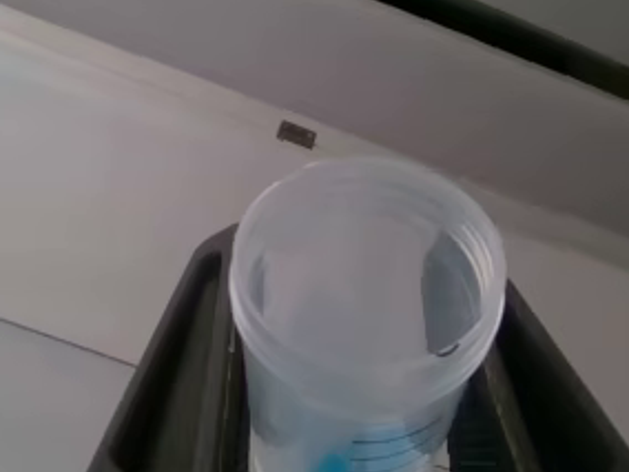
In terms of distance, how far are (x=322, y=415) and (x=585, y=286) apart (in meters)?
0.841

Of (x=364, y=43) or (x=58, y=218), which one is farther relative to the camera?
(x=364, y=43)

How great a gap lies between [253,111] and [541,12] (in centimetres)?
83.8

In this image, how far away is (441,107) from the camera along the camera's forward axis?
1040 millimetres

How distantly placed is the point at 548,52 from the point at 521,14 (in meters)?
0.124

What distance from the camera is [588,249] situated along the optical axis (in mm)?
862

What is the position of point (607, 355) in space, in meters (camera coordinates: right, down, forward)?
(0.367, 0.152, 0.913)

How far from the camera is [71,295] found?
947 mm

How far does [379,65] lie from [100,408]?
619 mm

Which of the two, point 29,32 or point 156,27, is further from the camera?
point 156,27

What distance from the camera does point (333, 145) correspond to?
834 mm

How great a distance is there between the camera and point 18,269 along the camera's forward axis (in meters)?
0.934

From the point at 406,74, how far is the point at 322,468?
0.966m

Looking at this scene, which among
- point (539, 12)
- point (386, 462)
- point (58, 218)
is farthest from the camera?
point (539, 12)

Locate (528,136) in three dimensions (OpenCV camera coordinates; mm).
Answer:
(303, -140, 1054)

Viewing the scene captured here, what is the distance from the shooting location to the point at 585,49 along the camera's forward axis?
145.9 cm

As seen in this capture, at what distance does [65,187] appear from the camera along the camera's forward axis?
34.08 inches

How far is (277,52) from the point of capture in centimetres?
101.5

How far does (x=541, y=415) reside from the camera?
0.090m

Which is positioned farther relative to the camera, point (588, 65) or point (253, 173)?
point (588, 65)

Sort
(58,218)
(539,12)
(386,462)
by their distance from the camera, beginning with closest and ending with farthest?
1. (386,462)
2. (58,218)
3. (539,12)

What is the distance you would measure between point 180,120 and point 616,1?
3.381 ft

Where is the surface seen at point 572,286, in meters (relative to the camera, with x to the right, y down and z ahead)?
(0.306, 0.062, 0.870)
